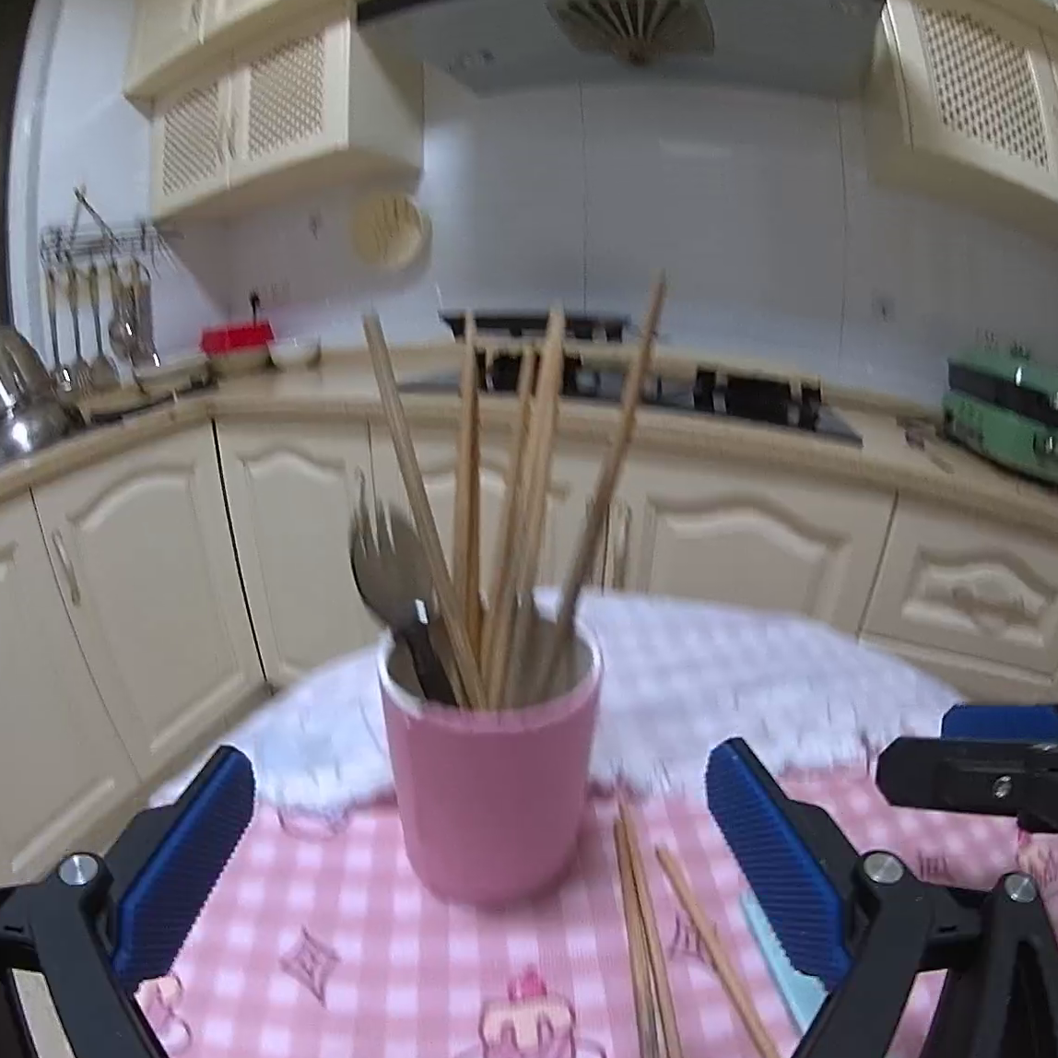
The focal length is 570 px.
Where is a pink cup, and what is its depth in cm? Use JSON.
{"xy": [490, 790], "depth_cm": 18.3}
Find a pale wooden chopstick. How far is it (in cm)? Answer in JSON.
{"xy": [715, 953], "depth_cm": 18.7}
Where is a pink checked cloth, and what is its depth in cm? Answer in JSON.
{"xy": [316, 1011], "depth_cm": 17.1}
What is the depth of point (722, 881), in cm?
22.1
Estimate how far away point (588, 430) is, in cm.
75.3
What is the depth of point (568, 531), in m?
0.842
